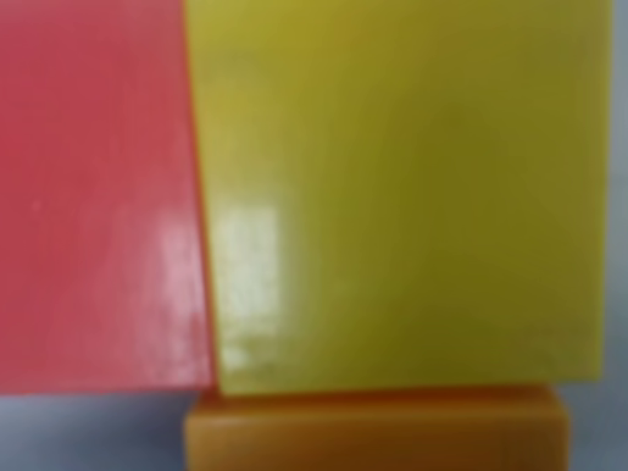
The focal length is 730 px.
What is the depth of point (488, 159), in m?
0.080
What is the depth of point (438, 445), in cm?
8.6
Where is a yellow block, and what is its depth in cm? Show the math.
Pixel: (403, 151)
Opposite edges: (205, 197), (604, 197)
Apparent span = 604 − 205 = 399 px
True span ≈ 4.4 cm
Depth = focal length × true span / apparent span = 730 × 4.4 / 399 = 8.1 cm
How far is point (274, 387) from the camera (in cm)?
8.6
